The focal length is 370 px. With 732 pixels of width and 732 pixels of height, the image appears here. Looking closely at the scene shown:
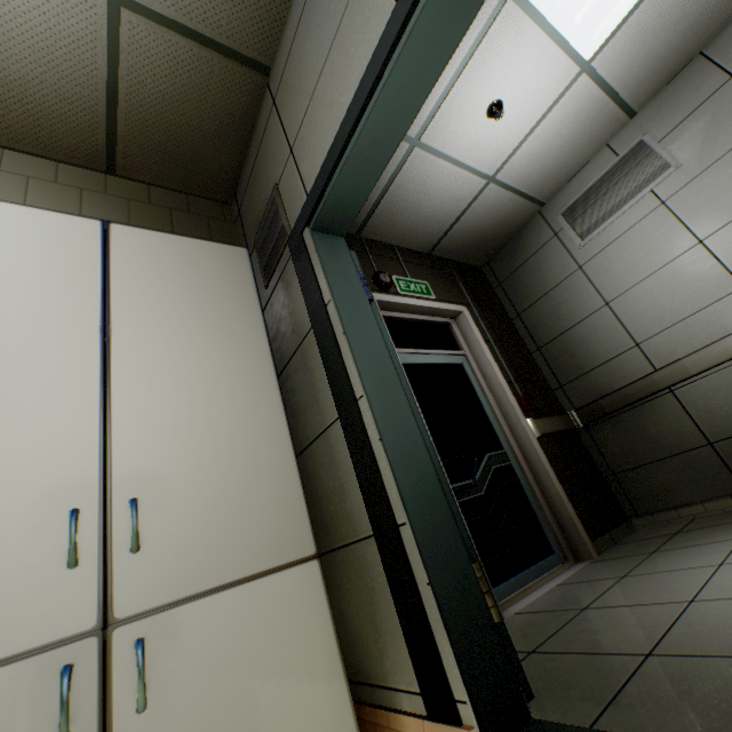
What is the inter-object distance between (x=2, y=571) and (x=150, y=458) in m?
0.39

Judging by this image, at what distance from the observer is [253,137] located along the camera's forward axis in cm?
252

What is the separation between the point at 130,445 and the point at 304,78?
75.6 inches

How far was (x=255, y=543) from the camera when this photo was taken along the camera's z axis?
118cm

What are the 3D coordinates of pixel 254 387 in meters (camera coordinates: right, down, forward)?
(-0.45, 0.09, 1.48)

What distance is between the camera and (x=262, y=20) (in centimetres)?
204

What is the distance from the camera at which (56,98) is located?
81.0 inches

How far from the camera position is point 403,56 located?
1303 mm

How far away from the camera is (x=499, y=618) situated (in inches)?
47.5

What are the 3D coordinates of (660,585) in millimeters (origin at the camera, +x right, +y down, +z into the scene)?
(1497, 1113, 1860)

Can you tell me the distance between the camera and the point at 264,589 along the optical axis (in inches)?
44.4

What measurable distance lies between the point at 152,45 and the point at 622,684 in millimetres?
3479

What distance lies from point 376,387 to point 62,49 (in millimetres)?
2400

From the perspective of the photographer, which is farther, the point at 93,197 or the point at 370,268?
the point at 370,268

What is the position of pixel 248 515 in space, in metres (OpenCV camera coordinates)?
(-0.39, 0.50, 1.22)

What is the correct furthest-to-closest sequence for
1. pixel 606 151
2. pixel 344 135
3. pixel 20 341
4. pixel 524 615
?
pixel 606 151 > pixel 524 615 > pixel 344 135 > pixel 20 341

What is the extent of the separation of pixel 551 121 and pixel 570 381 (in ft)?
8.08

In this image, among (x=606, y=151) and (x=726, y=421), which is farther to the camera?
(x=606, y=151)

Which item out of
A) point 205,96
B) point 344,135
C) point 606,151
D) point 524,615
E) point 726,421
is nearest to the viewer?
point 344,135

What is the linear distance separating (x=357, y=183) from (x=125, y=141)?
1729mm

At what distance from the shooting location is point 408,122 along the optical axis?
1.52 metres

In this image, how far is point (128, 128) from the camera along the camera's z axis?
2281mm

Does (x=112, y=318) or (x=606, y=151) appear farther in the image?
(x=606, y=151)
